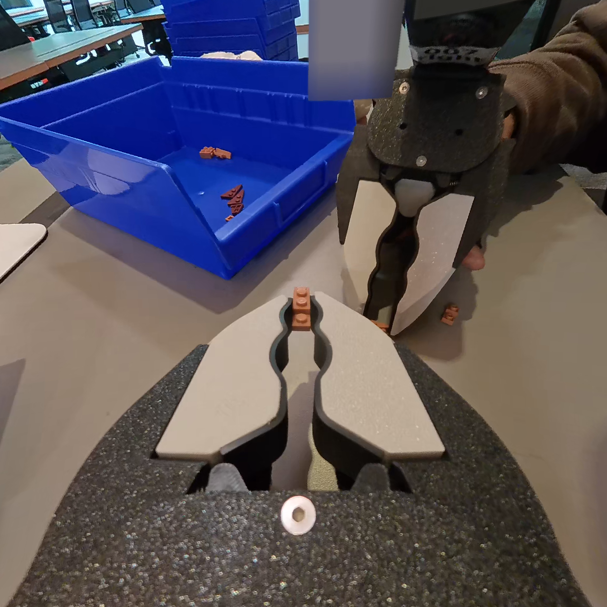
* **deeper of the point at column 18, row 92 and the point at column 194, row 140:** the point at column 18, row 92
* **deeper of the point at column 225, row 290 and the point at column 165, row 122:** the point at column 165, row 122
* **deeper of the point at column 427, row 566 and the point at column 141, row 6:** the point at column 141, row 6
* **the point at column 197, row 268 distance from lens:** 26.5 centimetres
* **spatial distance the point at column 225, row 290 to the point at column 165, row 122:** 31.8 centimetres
